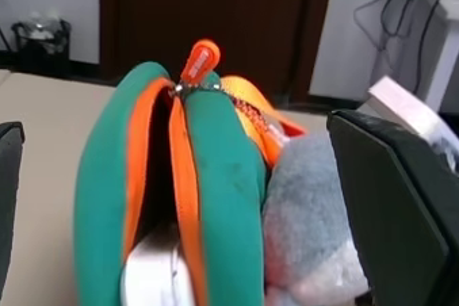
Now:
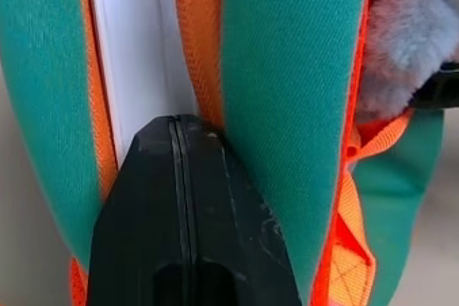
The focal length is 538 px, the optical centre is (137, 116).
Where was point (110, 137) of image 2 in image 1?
out of view
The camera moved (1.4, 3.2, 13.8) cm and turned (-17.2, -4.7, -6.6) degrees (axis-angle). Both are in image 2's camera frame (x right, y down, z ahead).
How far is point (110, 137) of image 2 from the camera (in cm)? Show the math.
In image 1: out of view, so can't triangulate
Estimated depth ≈ 11.5 cm
